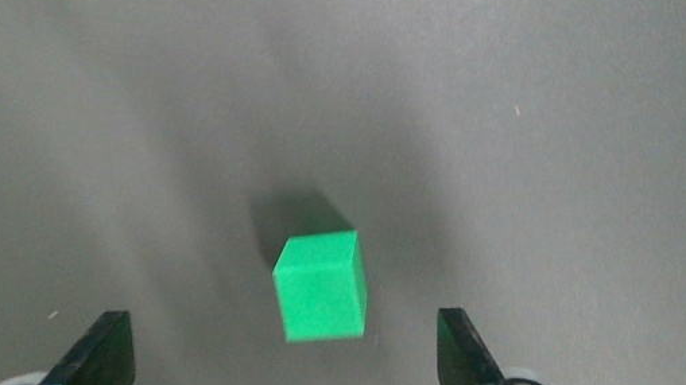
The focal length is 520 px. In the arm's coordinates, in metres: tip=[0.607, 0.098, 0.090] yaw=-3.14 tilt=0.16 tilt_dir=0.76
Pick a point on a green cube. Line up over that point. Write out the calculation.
Green cube: pixel (320, 282)
Where the gripper would land: (311, 266)
Gap right in the picture: about 0.004 m
Gap up in the picture: about -0.006 m
Picture right, in the arm's axes = (cos(yaw), sin(yaw)) = (cos(-3.14), sin(-3.14)) = (-1.000, -0.002)
Picture up, in the arm's axes = (-sin(yaw), cos(yaw)) = (0.002, -1.000)
Move = gap right * picture right + gap up * picture up = 0.004 * (-1.000, -0.002) + (-0.006) * (0.002, -1.000) = (-0.004, 0.006) m
Target = tip + move = (0.607, 0.098) + (-0.004, 0.006) = (0.603, 0.104) m
Length of the move = sqrt((-0.004)^2 + 0.006^2) = 0.007 m
Lined up to begin with (within 0.02 m)? 0.007 < 0.02, so yes
